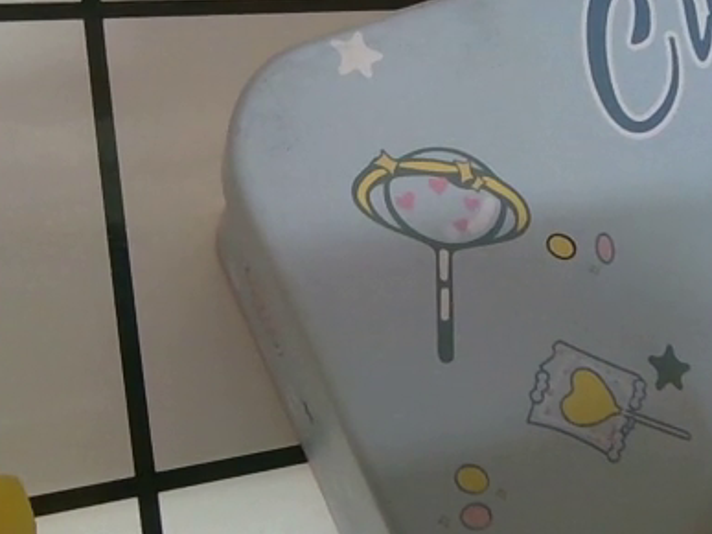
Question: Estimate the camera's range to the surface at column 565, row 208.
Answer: Roughly 3.6 in.

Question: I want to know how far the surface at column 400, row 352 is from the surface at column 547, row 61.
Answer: Roughly 1.7 in.

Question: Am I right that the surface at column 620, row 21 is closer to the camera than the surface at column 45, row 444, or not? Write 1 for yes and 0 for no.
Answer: 1

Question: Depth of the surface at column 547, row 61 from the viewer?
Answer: Roughly 3.7 in.

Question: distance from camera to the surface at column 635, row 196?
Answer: Roughly 3.7 in.

